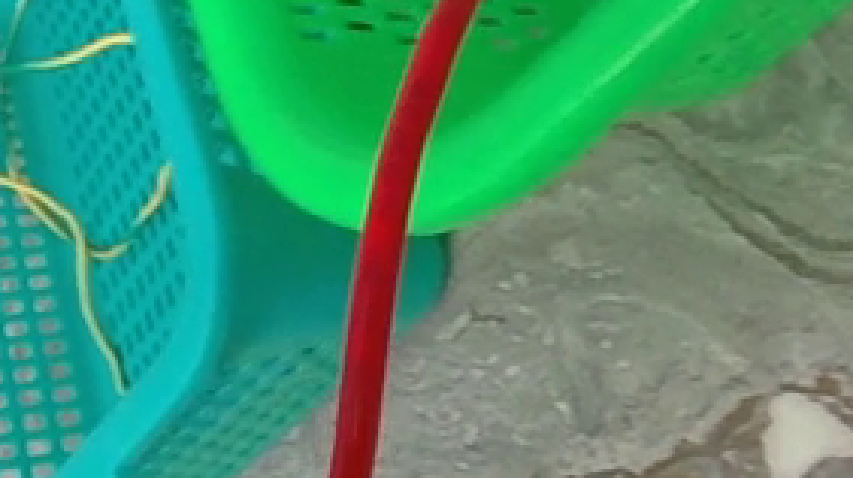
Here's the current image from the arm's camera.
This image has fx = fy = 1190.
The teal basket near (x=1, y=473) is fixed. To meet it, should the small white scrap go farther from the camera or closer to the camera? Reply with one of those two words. Farther
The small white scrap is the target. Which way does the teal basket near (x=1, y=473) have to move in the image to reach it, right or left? Right
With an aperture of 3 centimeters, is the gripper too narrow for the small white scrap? No
